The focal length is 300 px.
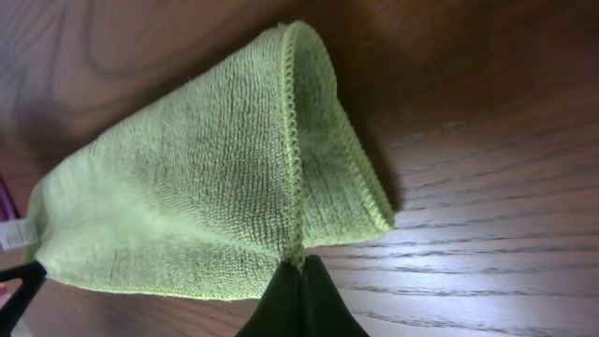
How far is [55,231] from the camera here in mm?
265

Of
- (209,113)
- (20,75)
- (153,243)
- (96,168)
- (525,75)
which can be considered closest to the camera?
(525,75)

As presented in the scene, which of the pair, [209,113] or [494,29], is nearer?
[494,29]

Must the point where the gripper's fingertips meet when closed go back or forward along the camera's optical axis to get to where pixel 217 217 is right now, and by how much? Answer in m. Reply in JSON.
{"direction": "forward", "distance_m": 0.033}

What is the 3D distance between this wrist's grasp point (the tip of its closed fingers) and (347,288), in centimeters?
6.9

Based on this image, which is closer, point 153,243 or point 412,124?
point 412,124

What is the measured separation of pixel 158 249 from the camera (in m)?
0.179

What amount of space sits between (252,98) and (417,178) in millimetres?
71

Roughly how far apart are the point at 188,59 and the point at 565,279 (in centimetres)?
18.6

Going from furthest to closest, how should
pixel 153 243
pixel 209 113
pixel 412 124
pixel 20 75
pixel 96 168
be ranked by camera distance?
pixel 20 75 > pixel 96 168 > pixel 153 243 > pixel 209 113 > pixel 412 124

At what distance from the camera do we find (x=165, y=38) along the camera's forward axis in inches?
6.51

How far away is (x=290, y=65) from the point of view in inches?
4.14

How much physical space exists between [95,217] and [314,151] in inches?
7.24

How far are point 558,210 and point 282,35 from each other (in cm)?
10.9

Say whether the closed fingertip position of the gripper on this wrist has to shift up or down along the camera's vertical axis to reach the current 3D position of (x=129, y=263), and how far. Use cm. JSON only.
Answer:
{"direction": "down", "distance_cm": 2.9}

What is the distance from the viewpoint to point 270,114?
0.114m

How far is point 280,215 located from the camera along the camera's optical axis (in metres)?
0.106

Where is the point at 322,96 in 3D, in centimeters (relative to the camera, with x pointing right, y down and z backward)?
(1.0, -2.6, -11.4)

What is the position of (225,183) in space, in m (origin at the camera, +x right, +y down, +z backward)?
(-0.030, 0.007, -0.127)

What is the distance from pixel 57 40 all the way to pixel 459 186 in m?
0.287

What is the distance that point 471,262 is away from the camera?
0.116 m

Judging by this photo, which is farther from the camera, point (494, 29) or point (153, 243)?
point (153, 243)

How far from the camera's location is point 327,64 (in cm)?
11.3

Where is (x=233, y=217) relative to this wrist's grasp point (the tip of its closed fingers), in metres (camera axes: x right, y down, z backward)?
(-0.025, -0.015, -0.026)

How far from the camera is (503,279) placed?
0.367ft

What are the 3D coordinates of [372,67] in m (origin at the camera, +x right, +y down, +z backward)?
(0.028, -0.037, -0.113)

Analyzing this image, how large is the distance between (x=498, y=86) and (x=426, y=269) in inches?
3.00
